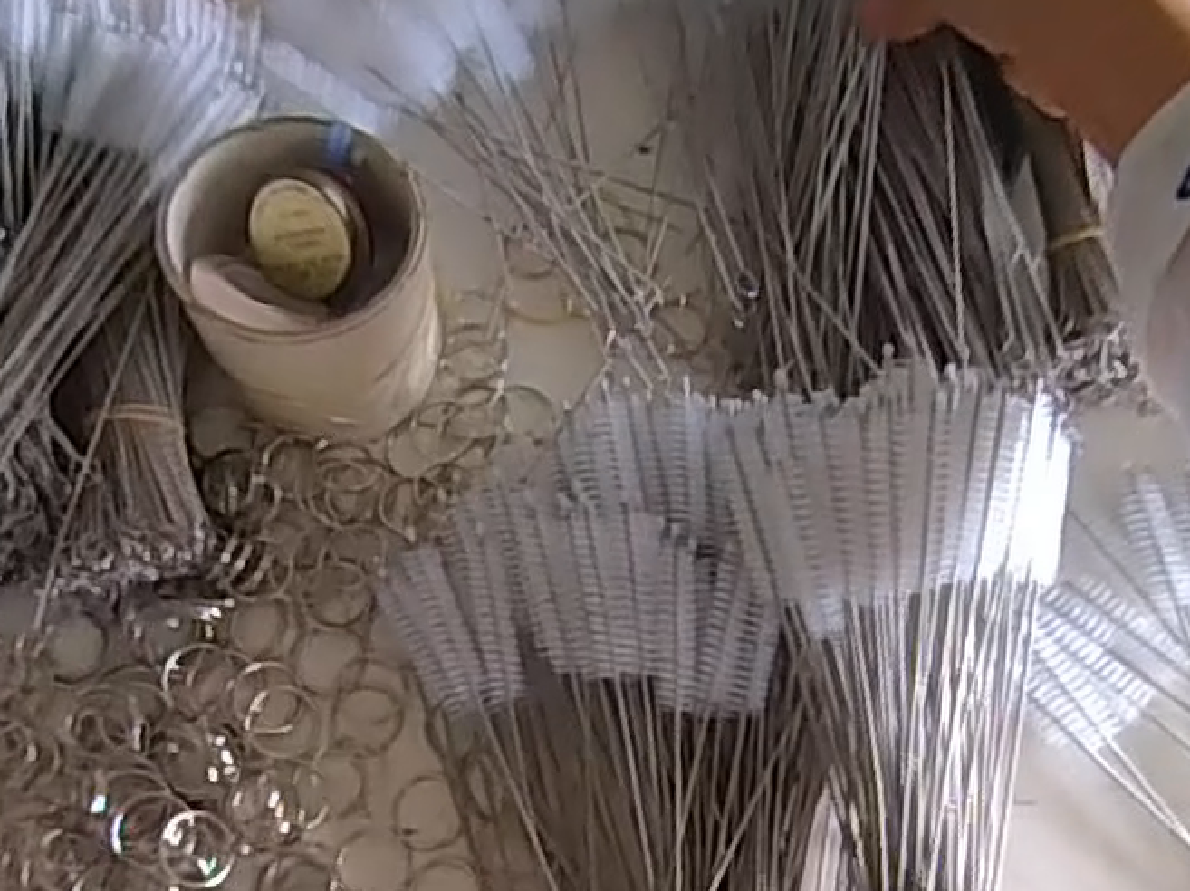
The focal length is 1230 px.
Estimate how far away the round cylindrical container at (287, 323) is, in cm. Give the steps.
Opposite edges: (303, 117), (303, 437)
True span ≈ 10.9 cm
Span in pixels = 437 - 117 = 320 px
Distance = focal length * true span / span in pixels = 1230 * 10.9 / 320 = 41.9 cm
